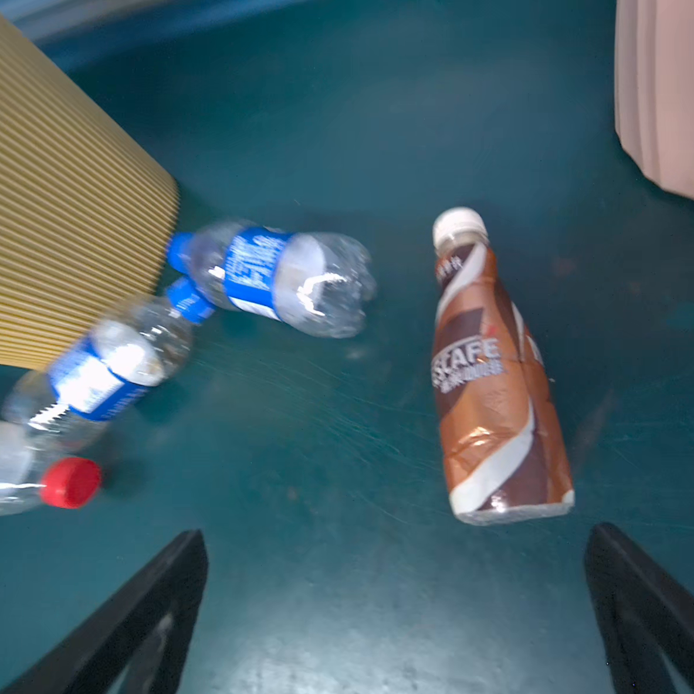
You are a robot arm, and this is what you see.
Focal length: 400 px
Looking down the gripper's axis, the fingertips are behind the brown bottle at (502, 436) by 7.3 cm.
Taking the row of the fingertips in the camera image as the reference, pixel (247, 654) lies below it.
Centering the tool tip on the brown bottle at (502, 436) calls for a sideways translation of 5.5 cm to the right.
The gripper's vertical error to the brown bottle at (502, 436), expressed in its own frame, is 3.2 cm down.
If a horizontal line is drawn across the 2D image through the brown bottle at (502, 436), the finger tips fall below it.
